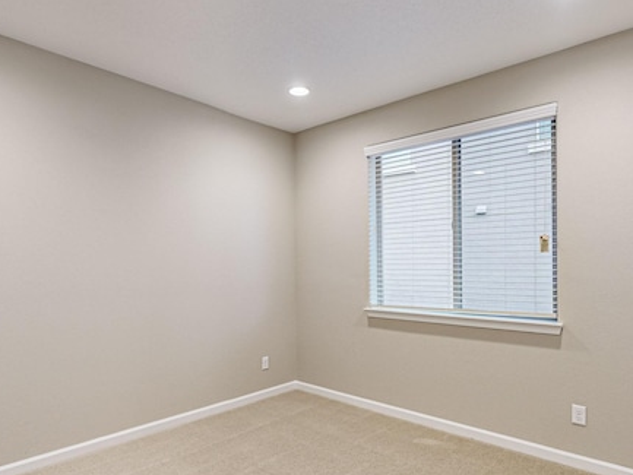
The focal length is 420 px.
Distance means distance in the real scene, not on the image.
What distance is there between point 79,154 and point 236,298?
1.59 metres

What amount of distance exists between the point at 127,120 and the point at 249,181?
3.53ft

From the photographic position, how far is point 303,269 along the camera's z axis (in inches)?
169

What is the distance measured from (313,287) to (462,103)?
2158 mm

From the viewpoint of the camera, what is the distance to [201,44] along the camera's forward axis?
2750mm

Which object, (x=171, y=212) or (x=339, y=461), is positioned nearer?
(x=339, y=461)

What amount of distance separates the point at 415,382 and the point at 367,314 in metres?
0.72

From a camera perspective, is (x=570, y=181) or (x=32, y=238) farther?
(x=32, y=238)

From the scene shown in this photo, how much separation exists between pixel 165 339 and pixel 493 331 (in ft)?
8.14

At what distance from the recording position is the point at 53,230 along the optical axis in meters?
2.96

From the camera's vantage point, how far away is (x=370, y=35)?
8.27 ft

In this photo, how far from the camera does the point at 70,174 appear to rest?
10.0ft

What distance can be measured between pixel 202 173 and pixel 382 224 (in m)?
1.57

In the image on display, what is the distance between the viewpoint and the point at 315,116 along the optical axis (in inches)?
154

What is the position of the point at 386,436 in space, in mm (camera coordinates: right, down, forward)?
(522, 1466, 2982)

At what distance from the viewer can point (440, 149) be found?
326cm

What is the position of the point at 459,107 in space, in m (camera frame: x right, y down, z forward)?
(1.07, -0.96, 3.07)

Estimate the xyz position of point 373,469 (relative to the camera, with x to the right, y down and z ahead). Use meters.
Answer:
(0.36, 1.44, 2.50)

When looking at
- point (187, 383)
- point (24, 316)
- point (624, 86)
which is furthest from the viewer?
point (187, 383)

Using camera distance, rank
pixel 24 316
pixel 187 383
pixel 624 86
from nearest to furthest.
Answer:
pixel 624 86
pixel 24 316
pixel 187 383

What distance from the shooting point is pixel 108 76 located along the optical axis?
3.25 m

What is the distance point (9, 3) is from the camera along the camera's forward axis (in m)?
2.49

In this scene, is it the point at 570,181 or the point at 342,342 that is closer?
the point at 570,181
